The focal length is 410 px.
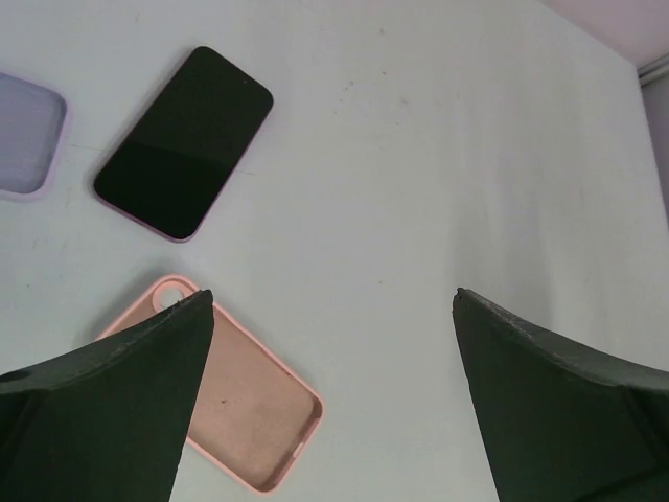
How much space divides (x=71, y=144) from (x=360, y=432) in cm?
28.2

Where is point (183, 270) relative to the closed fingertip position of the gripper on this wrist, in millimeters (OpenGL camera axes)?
(-103, 5, -128)

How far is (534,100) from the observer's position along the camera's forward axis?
21.20 inches

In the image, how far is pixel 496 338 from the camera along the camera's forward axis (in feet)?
0.36

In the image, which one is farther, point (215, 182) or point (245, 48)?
point (245, 48)

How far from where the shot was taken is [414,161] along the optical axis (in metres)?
0.40

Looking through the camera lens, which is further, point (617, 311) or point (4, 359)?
point (617, 311)

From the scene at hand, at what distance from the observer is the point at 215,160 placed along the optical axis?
29.7cm

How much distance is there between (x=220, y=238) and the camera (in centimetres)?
29.4

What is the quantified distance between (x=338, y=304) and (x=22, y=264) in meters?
0.21

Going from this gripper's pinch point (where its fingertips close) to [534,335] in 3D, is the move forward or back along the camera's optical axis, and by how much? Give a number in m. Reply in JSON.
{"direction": "back", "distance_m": 0.050}

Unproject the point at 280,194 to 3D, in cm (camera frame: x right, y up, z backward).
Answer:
(-4.5, 4.6, -32.5)

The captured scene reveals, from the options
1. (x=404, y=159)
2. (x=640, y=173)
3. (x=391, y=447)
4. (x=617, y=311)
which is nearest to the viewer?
(x=391, y=447)

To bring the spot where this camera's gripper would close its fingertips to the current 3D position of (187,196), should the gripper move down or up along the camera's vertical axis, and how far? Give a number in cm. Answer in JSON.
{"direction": "up", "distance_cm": 5.6}

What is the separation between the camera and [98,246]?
0.25 meters

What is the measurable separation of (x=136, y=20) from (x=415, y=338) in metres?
0.33

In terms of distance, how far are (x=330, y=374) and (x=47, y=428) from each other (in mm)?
257

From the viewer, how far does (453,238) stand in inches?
15.87

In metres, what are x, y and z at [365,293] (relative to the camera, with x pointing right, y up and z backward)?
(0.024, -0.035, -0.344)

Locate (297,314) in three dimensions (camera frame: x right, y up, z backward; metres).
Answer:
(-0.030, -0.048, -0.311)

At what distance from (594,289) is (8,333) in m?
0.58

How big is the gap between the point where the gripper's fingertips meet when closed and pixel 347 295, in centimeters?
18.7

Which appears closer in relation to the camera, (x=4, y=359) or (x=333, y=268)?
(x=4, y=359)

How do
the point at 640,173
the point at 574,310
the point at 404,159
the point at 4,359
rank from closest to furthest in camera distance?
the point at 4,359
the point at 404,159
the point at 574,310
the point at 640,173

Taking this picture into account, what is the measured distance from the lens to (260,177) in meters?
0.32

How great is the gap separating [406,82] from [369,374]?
0.966ft

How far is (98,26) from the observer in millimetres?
282
